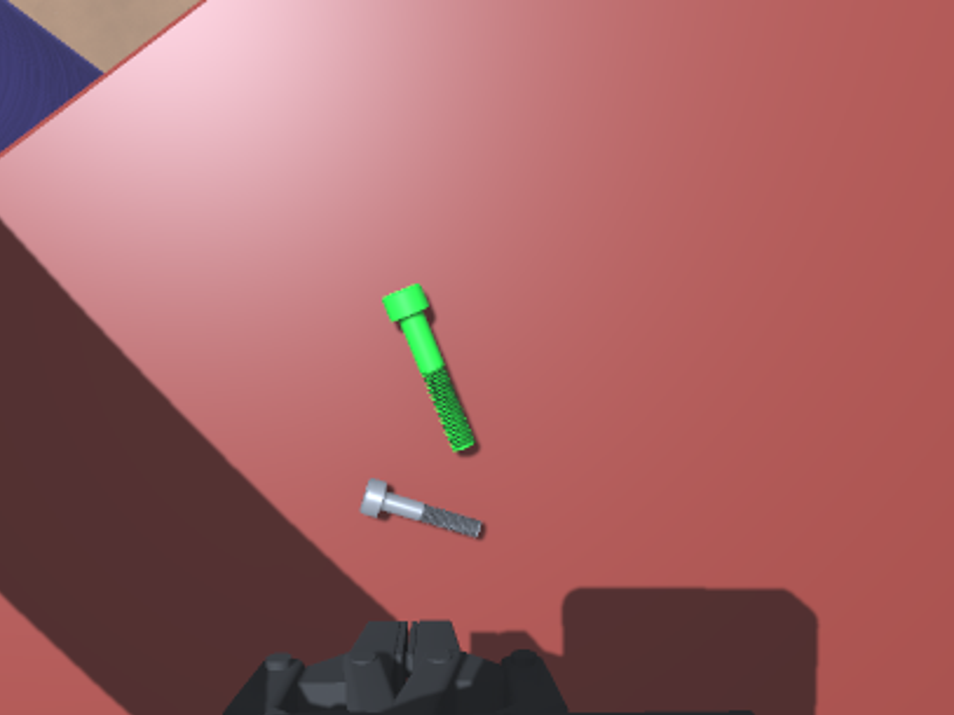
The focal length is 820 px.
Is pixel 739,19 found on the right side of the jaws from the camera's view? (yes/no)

yes

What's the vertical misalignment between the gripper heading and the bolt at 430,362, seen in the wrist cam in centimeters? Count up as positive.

+5.6

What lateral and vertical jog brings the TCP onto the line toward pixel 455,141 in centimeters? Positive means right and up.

[+1.0, +12.0]

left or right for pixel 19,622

left

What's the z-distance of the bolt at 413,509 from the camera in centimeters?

25.2

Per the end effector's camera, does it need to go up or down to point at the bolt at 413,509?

up

